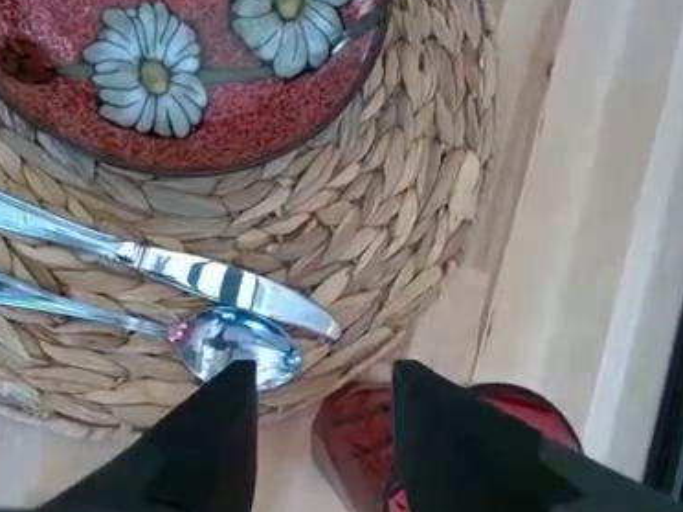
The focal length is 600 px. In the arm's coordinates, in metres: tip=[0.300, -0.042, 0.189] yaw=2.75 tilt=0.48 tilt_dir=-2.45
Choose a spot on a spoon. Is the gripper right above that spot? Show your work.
Spoon: pixel (226, 336)
Spot straight below the gripper: (209, 354)
Error right in the image ≈ 0.008 m
Error up in the image ≈ 0.008 m
Image right, in the arm's axes = (cos(yaw), sin(yaw)) = (cos(2.75), sin(2.75)) = (-0.924, 0.382)
Image up, in the arm's axes = (-sin(yaw), cos(yaw)) = (-0.382, -0.924)
Move = error right · image right + error up · image up = 0.008 · (-0.924, 0.382) + 0.008 · (-0.382, -0.924) = (-0.010, -0.004) m
Target = tip + move = (0.300, -0.042) + (-0.010, -0.004) = (0.290, -0.046) m
Distance to move = √((-0.010)² + (-0.004)²) = 0.011 m
Lined up (within 0.02 m)? 0.011 < 0.02, so yes
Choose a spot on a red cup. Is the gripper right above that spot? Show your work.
Red cup: pixel (353, 421)
Spot straight below the gripper: (209, 354)
Error right in the image ≈ 0.064 m
Error up in the image ≈ -0.031 m
Image right, in the arm's axes = (cos(yaw), sin(yaw)) = (cos(2.75), sin(2.75)) = (-0.924, 0.382)
Image up, in the arm's axes = (-sin(yaw), cos(yaw)) = (-0.382, -0.924)
Move = error right · image right + error up · image up = 0.064 · (-0.924, 0.382) + (-0.031) · (-0.382, -0.924) = (-0.047, 0.053) m
Target = tip + move = (0.300, -0.042) + (-0.047, 0.053) = (0.253, 0.011) m
Distance to move = √((-0.047)² + 0.053²) = 0.071 m
Lined up (within 0.02 m)? 0.071 ≥ 0.02, so no
